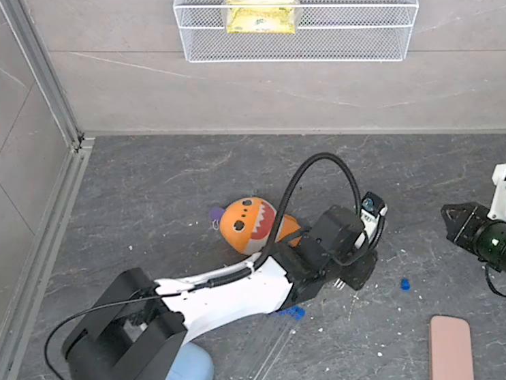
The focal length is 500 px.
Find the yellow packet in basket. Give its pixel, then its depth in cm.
(270, 13), 88.2 cm
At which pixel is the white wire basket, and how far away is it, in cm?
(336, 24), 95.8 cm
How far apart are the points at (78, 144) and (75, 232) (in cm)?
28.9
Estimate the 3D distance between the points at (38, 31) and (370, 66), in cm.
71.9
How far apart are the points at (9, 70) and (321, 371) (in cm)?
83.2
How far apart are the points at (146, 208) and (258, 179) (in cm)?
25.8
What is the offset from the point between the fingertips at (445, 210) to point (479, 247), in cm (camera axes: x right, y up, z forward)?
1.2, -4.5, -11.2
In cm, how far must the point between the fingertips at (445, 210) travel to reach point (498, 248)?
15.1
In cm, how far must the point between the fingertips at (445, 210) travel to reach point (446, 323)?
23.8
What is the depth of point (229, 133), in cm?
125.2
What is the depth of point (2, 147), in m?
0.982
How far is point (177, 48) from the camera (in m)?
0.942
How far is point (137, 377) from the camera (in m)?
0.460
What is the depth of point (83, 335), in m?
0.499
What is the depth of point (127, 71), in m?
1.124
